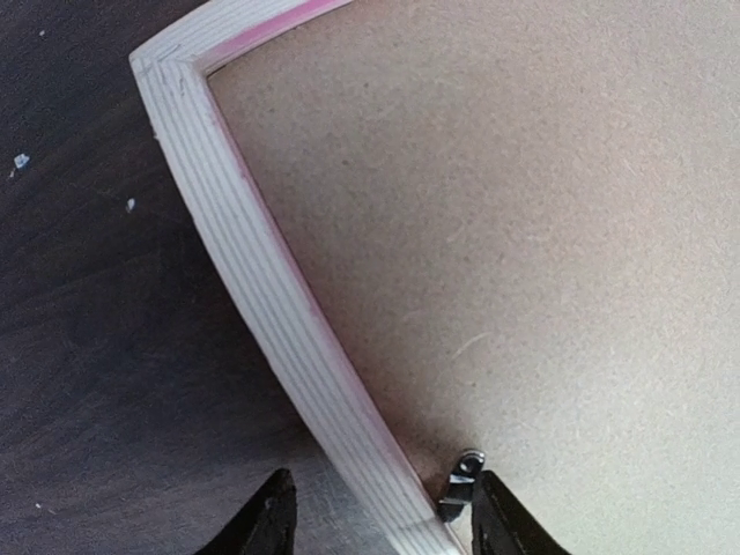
The sideways correction needed to align the end effector with the small raised metal clip located at <459, 479> is 1.9 centimetres right.
According to the wrist camera, the small raised metal clip located at <459, 479> sits relative to the claw's center line at 0.5 centimetres up.
